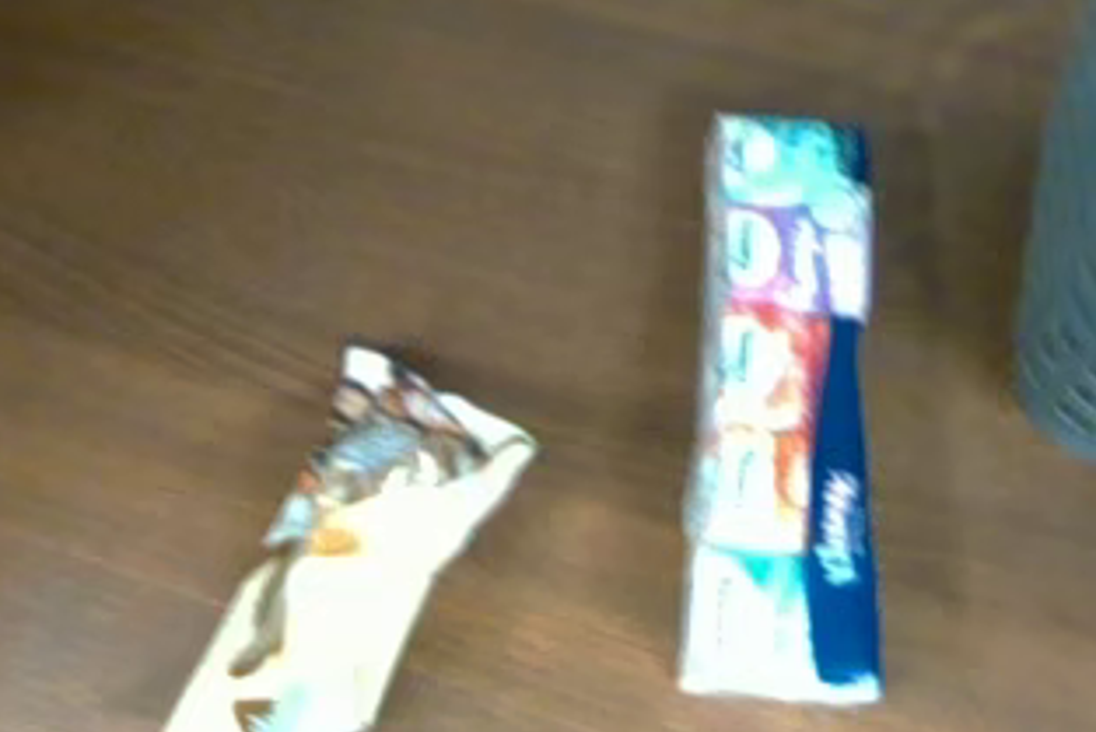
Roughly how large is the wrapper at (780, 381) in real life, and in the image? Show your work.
Physical span: about 26.3 cm
Endpoints: (780, 120), (780, 698)
Span in pixels = 698 - 120 = 578 px
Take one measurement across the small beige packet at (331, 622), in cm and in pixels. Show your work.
Physical span: about 7.7 cm
Endpoints: (251, 577), (397, 660)
Span in pixels = sqrt((397 - 251)^2 + (660 - 577)^2) = 168 px
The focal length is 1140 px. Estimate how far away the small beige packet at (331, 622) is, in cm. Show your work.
Depth = focal length * physical span / span in pixels = 1140 * 7.7 / 168 = 52.2 cm
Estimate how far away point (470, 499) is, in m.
0.47
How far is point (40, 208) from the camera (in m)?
0.61
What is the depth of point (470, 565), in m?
0.52
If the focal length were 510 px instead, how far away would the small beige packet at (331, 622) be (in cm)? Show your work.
Depth = focal length * physical span / span in pixels = 510 * 7.7 / 168 = 23.4 cm
